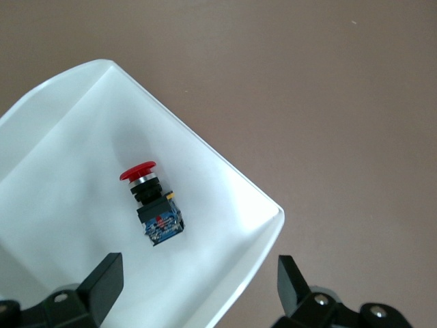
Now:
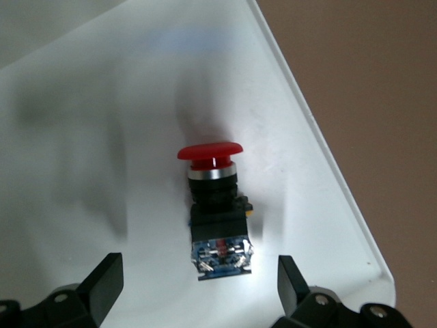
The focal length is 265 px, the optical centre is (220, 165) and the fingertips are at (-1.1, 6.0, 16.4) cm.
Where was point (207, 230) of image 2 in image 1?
[148, 213]
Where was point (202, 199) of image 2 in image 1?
[139, 197]
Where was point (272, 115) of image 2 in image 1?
[171, 138]
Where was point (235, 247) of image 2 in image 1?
[168, 218]
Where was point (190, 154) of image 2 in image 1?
[125, 175]
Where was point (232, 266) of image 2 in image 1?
[169, 230]
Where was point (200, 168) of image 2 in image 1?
[133, 180]
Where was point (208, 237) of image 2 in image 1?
[150, 217]
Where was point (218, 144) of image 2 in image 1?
[140, 164]
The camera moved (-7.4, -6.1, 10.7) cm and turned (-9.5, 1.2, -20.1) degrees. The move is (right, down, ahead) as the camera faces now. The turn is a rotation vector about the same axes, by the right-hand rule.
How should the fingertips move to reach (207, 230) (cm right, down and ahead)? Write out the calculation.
Match in image 1: (148, 213)
Lens distortion: small
Without the rotation = (148, 213) rotated by (9.5, -1.2, 20.1) degrees = (138, 141)
Disparity in y = 141 - 230 = -89 px
Pixels from centre = 141 - 165 = -24 px
Depth = (focal length * move down - pixels from centre * move ahead) / disparity = (265 * (-6.1) - (-24) * 10.7) / (-89) = (-1616.5 - (-256.8)) / (-89) = -1359.7 / (-89) = 15.3 cm
Right of the camera = (x - centre x) * depth / focal length = (207 - 220) * 15.3 / 265 = -0.8 cm
Down from the camera = (y - centre y) * depth / focal length = (230 - 165) * 15.3 / 265 = 3.8 cm
Offset = (right, down, depth) - fingertips = (-0.8, 3.8, 15.3) - (-1.1, 6.0, 16.4) = (0.3, -2.2, -1.1) cm
Between the fingers? no
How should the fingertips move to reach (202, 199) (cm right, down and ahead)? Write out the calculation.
Match in image 1: (139, 197)
Lens distortion: small
Without the rotation = (139, 197) rotated by (9.5, -1.2, 20.1) degrees = (134, 123)
Disparity in y = 123 - 199 = -76 px
Pixels from centre = 123 - 165 = -42 px
Depth = (focal length * move down - pixels from centre * move ahead) / disparity = (265 * (-6.1) - (-42) * 10.7) / (-76) = (-1616.5 - (-449.4)) / (-76) = -1167.1 / (-76) = 15.4 cm
Right of the camera = (x - centre x) * depth / focal length = (202 - 220) * 15.4 / 265 = -1.0 cm
Down from the camera = (y - centre y) * depth / focal length = (199 - 165) * 15.4 / 265 = 2.0 cm
Offset = (right, down, depth) - fingertips = (-1.0, 2.0, 15.4) - (-1.1, 6.0, 16.4) = (0.1, -4.0, -1.0) cm
Between the fingers? no
